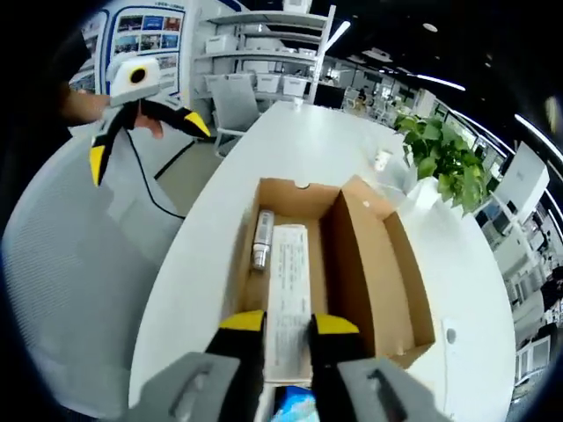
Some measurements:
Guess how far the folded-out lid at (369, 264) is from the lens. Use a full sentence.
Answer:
The folded-out lid at (369, 264) has a depth from the camera of 10 inches.
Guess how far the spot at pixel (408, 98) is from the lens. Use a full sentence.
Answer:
The spot at pixel (408, 98) has a depth from the camera of 167 inches.
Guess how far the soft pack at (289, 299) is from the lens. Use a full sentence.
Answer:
The soft pack at (289, 299) has a depth from the camera of 4 inches.
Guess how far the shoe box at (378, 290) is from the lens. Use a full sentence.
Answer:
The shoe box at (378, 290) has a depth from the camera of 9 inches.
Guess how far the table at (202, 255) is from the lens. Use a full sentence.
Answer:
The table at (202, 255) has a depth from the camera of 12 inches.
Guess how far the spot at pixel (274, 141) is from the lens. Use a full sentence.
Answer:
The spot at pixel (274, 141) has a depth from the camera of 25 inches.
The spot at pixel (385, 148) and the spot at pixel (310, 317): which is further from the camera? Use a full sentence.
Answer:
Comparing the spot at pixel (385, 148) with the spot at pixel (310, 317), the object at greater depth is the spot at pixel (385, 148).
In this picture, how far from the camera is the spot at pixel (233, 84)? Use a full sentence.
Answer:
Seen from the camera, the spot at pixel (233, 84) lies at a depth of 40 inches.
